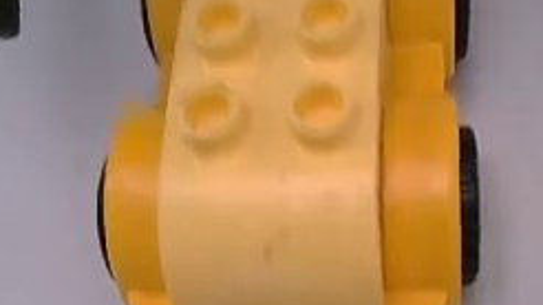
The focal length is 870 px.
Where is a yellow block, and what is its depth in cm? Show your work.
Pixel: (270, 144)
Edges: (167, 84), (379, 86)
Span in pixels = √((379 − 167)² + (86 − 84)²) = 212 px
Real span ≈ 3.2 cm
Distance from the camera = focal length × real span / span in pixels = 870 × 3.2 / 212 = 13.1 cm
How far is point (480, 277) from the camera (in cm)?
15.4
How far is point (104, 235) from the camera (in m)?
0.138
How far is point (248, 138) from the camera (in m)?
0.125
